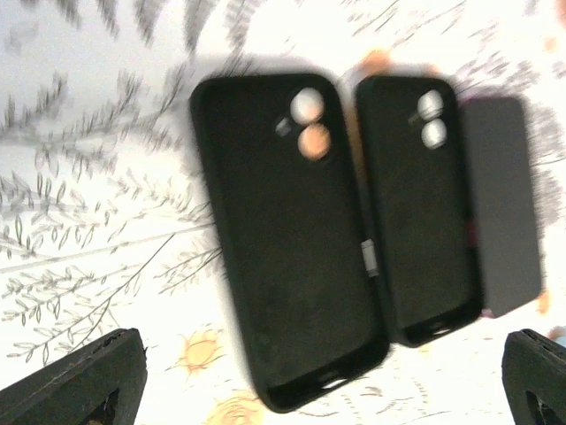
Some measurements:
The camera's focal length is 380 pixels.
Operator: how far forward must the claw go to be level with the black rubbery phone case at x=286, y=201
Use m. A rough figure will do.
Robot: The black rubbery phone case at x=286, y=201: 0.09 meters.
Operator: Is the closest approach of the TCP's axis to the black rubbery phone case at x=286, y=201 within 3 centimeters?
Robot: Yes.
